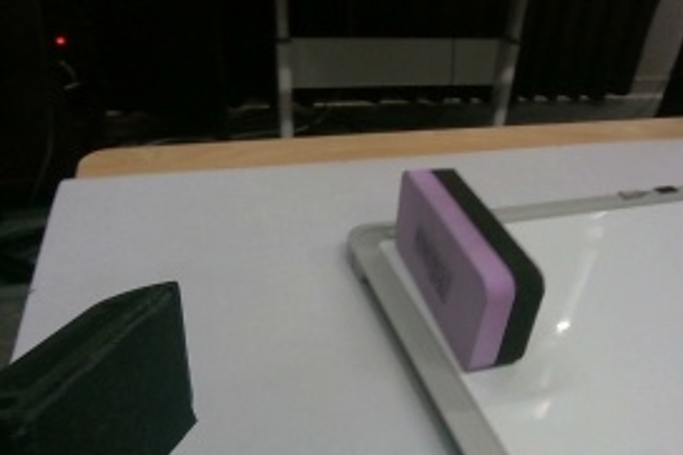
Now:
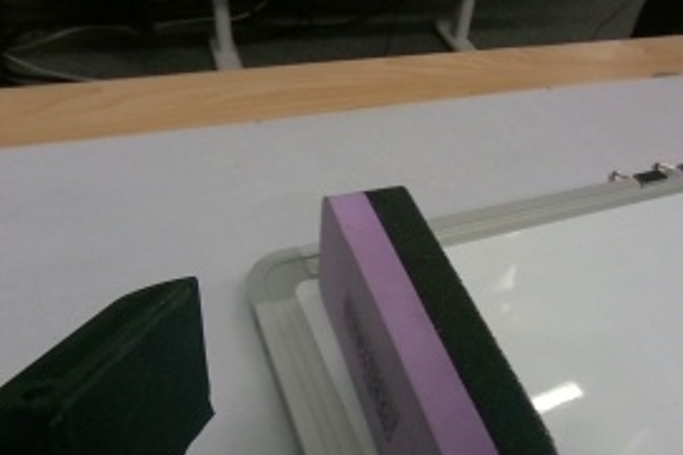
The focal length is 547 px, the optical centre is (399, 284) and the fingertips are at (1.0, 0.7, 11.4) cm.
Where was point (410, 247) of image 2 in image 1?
[459, 194]
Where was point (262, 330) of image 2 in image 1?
[359, 264]
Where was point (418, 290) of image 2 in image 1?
[464, 210]
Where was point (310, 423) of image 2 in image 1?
[392, 307]
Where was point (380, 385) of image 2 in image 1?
[438, 268]
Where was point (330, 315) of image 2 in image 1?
[403, 256]
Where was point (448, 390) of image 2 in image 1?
[482, 247]
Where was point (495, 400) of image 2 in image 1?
[510, 254]
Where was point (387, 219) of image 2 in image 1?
[445, 183]
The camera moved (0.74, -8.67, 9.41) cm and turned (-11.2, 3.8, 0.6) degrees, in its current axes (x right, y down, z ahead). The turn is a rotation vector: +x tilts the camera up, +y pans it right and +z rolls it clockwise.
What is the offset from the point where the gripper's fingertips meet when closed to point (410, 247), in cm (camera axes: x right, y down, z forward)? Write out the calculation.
In image 1: (459, 194)
Lens distortion: small
Without the rotation = (459, 194) rotated by (11.2, -3.8, -0.6) degrees = (423, 79)
Disparity in y = 79 - 247 = -168 px
Pixels from centre = 79 - 284 = -205 px
Depth = (focal length × move down - pixels from centre × move ahead) / disparity = (547 × (-8.67) - (-205) × 9.41) / (-168) = (-4742.49 - (-1929.05)) / (-168) = -2813.44 / (-168) = 16.7 cm
Right of the camera = (x - centre x) × depth / focal length = (410 - 399) × 16.7 / 547 = 0.3 cm
Down from the camera = (y - centre y) × depth / focal length = (247 - 284) × 16.7 / 547 = -1.1 cm
Offset = (right, down, depth) - fingertips = (0.3, -1.1, 16.7) - (1.0, 0.7, 11.4) = (-0.7, -1.8, 5.3) cm
Between the fingers? no
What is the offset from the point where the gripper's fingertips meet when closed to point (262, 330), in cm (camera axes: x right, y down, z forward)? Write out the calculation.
In image 1: (359, 264)
Lens distortion: small
Without the rotation = (359, 264) rotated by (11.2, -3.8, -0.6) degrees = (320, 155)
Disparity in y = 155 - 330 = -175 px
Pixels from centre = 155 - 284 = -129 px
Depth = (focal length × move down - pixels from centre × move ahead) / disparity = (547 × (-8.67) - (-129) × 9.41) / (-175) = (-4742.49 - (-1213.89)) / (-175) = -3528.6 / (-175) = 20.2 cm
Right of the camera = (x - centre x) × depth / focal length = (262 - 399) × 20.2 / 547 = -5.1 cm
Down from the camera = (y - centre y) × depth / focal length = (330 - 284) × 20.2 / 547 = 1.7 cm
Offset = (right, down, depth) - fingertips = (-5.1, 1.7, 20.2) - (1.0, 0.7, 11.4) = (-6.1, 1.0, 8.8) cm
Between the fingers? no
